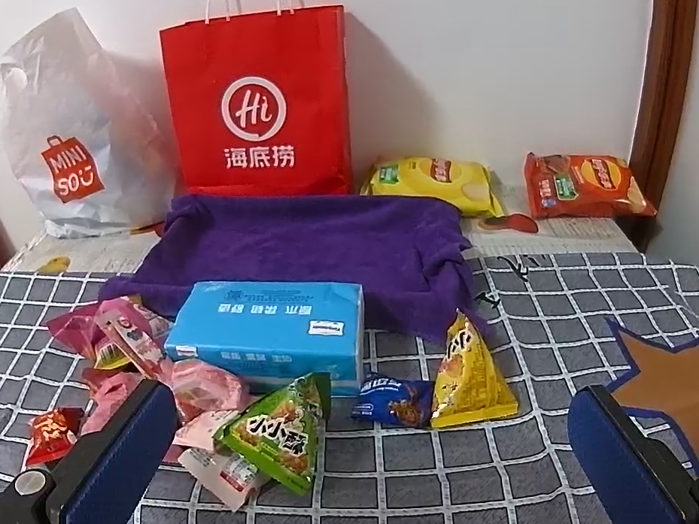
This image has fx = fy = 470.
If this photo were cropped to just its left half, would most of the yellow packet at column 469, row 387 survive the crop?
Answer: no
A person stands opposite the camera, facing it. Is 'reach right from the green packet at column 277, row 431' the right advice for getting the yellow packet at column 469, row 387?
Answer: no
